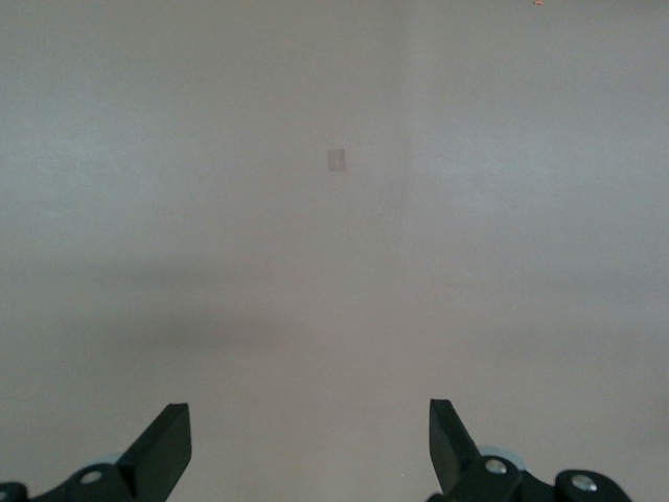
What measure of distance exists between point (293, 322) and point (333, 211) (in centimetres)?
16.6

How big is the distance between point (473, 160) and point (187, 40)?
1.353ft

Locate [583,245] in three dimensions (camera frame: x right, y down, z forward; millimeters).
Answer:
(354, -15, 578)

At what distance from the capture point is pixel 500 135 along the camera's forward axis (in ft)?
1.82

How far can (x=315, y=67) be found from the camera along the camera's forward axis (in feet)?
1.76

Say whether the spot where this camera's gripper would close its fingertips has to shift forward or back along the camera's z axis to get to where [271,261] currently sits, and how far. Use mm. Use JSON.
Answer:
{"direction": "forward", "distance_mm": 399}

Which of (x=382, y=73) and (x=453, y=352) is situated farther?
(x=453, y=352)

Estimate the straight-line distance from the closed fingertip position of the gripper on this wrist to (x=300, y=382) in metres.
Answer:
0.44

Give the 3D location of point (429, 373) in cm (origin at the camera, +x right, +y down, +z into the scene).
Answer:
(13.4, 17.3, 59.2)

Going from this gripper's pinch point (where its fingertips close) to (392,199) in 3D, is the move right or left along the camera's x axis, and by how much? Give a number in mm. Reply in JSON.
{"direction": "right", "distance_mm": 86}

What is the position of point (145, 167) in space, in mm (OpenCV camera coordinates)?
(-258, -118, 542)

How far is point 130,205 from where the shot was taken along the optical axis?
1.793ft

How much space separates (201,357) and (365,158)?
1.188 feet

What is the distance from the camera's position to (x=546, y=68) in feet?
1.80

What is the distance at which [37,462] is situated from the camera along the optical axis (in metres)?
0.58

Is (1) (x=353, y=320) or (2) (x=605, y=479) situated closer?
(2) (x=605, y=479)

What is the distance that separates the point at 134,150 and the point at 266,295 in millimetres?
263

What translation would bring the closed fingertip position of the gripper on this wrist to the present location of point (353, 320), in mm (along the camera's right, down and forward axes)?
(33, 30, 413)

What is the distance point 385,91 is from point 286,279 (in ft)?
0.95

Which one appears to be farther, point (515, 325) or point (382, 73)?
point (515, 325)

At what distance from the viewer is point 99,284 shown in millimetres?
557

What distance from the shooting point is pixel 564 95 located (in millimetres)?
552

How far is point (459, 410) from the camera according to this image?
1.969ft

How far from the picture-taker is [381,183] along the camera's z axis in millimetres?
556

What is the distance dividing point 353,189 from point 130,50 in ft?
1.13
